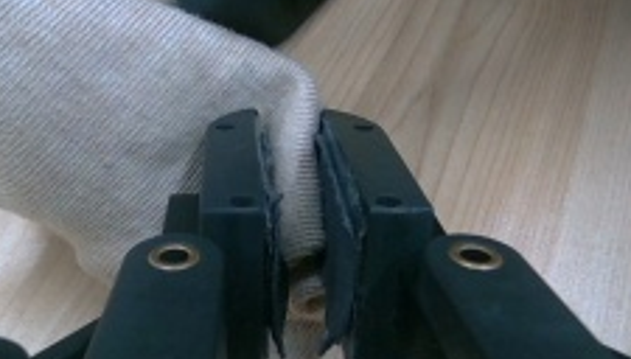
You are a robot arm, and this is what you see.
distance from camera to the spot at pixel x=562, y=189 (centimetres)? Approximately 15.1 centimetres.
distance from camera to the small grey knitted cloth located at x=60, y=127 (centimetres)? Approximately 8.2 centimetres.
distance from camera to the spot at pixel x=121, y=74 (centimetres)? Approximately 8.1 centimetres.
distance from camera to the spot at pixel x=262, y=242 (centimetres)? Approximately 6.8 centimetres.
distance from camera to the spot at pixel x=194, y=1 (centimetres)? Approximately 10.7 centimetres.
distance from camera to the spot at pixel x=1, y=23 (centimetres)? Approximately 7.4 centimetres.
